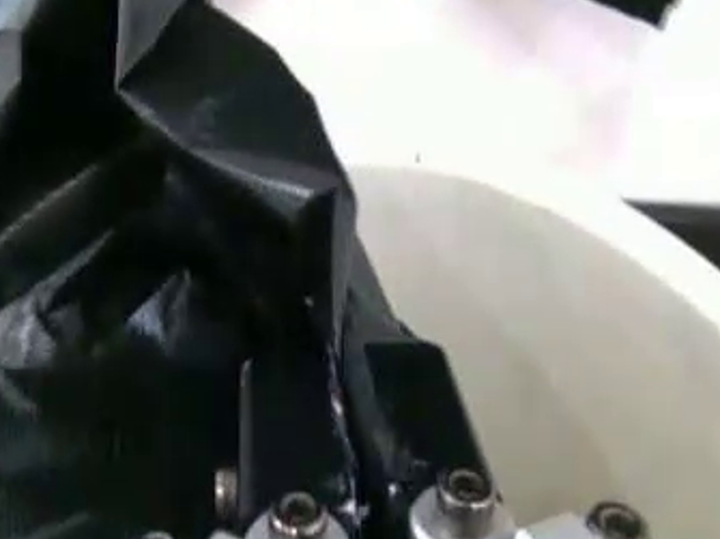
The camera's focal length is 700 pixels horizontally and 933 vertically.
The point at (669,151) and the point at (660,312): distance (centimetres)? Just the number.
29.9

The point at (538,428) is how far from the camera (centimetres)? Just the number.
27.0

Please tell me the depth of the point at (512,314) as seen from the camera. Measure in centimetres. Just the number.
25.5

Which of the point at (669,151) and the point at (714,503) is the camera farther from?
point at (669,151)

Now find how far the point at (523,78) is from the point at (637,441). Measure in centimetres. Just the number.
25.6

